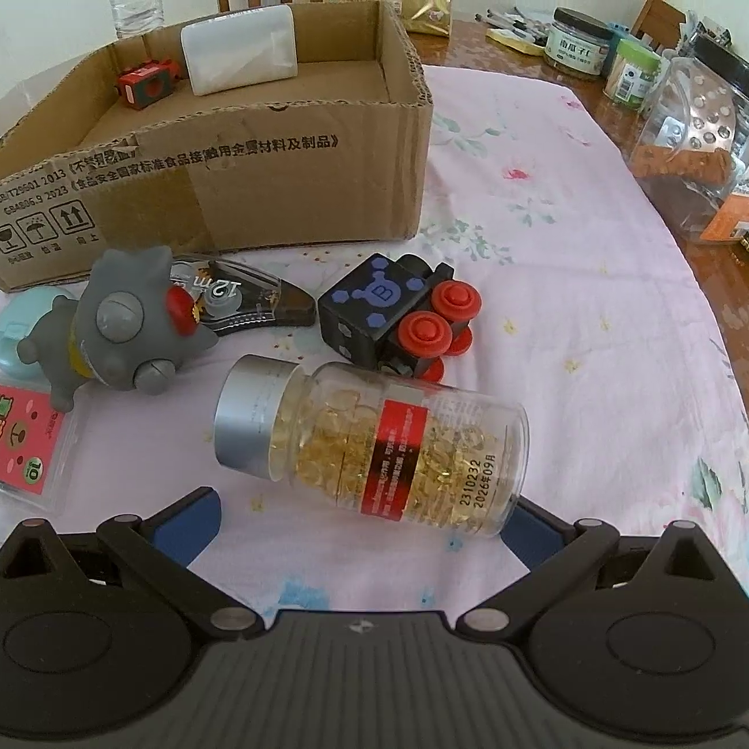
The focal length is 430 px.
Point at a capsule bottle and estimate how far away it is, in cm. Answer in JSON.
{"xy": [375, 446], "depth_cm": 11.6}
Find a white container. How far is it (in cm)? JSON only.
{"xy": [239, 49], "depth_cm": 22.8}
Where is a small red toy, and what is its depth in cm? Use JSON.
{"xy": [144, 86], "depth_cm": 24.0}
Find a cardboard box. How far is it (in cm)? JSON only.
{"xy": [237, 178], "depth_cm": 15.3}
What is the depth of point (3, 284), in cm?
18.2
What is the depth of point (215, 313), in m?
0.176
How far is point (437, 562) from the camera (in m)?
0.140
